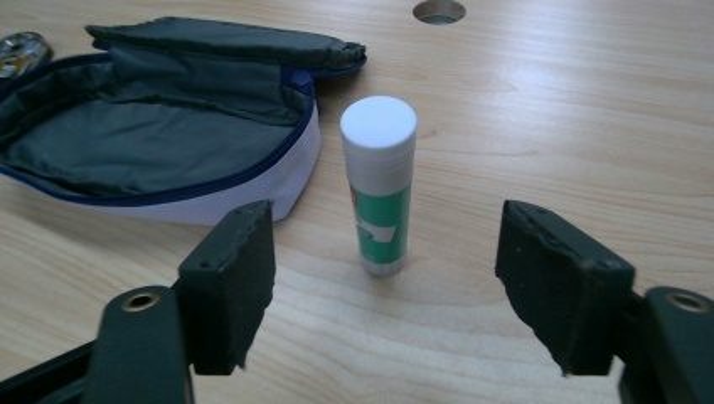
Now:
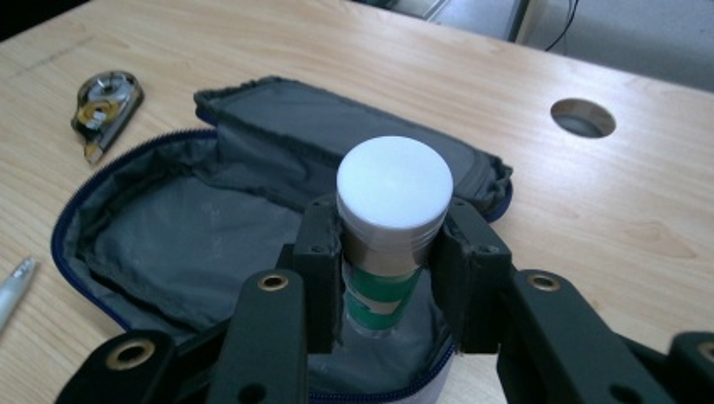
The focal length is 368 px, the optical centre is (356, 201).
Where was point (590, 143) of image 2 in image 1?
[442, 28]
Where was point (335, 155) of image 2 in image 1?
[203, 45]
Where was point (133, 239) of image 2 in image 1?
[44, 144]
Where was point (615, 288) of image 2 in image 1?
[450, 119]
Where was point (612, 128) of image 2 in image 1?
[462, 15]
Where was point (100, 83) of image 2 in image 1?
[8, 42]
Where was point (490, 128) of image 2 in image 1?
[360, 30]
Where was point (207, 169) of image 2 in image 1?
[110, 91]
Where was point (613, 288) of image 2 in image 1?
[449, 119]
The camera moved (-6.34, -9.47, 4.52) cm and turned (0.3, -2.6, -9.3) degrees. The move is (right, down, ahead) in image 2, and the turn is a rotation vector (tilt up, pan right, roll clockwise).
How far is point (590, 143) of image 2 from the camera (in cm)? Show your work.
In image 1: (442, 28)
Lens distortion: small
With the camera's turn undone = (442, 28) rotated by (-0.3, 2.6, 9.3) degrees = (487, 46)
Disparity in x = 487 - 590 = -103 px
Pixels from centre = 487 - 356 = 131 px
Depth = (focal length · move right - pixels from centre · move ahead) / disparity = (368 · (-6.34) - 131 · 4.52) / (-103) = (-2333.12 - 592.12) / (-103) = -2925.24 / (-103) = 28.4 cm
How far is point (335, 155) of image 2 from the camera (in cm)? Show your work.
In image 1: (203, 45)
Lens distortion: small
With the camera's turn undone = (203, 45) rotated by (-0.3, 2.6, 9.3) degrees = (249, 29)
Disparity in y = 29 - 155 = -126 px
Pixels from centre = 29 - 201 = -172 px
Depth = (focal length · move down - pixels from centre · move ahead) / disparity = (368 · (-9.47) - (-172) · 4.52) / (-126) = (-3484.96 - (-777.44)) / (-126) = -2707.52 / (-126) = 21.5 cm
